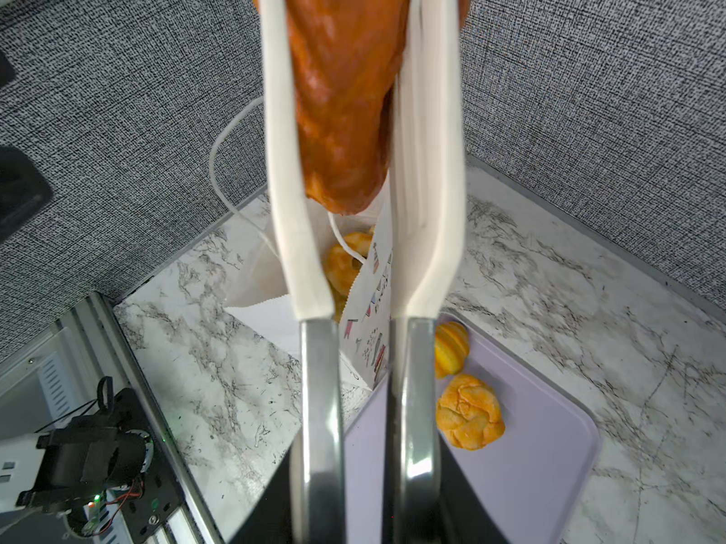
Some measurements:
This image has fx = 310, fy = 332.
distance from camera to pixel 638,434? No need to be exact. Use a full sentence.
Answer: The z-distance from the camera to pixel 638,434 is 16 in.
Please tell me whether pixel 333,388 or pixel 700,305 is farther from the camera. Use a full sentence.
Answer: As for pixel 333,388 and pixel 700,305, the farther away is pixel 700,305.
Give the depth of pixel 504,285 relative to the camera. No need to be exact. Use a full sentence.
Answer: The distance between the camera and pixel 504,285 comes out to 20 in.
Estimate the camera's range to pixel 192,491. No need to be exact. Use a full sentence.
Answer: The distance from the camera to pixel 192,491 is 18 in.
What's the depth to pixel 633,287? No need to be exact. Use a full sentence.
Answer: The distance from the camera to pixel 633,287 is 19 in.
